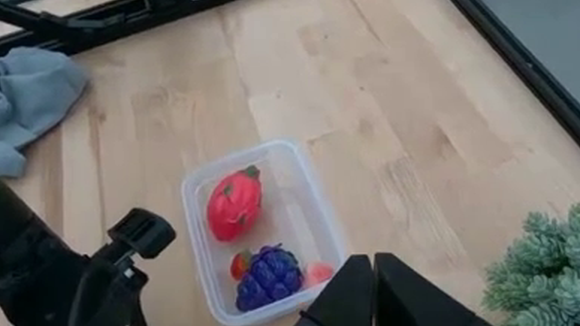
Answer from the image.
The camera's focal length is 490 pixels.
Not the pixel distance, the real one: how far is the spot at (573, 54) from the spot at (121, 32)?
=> Roughly 1.58 m.
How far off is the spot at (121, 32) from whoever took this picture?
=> Roughly 0.73 m.
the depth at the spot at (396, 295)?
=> Roughly 0.08 m.
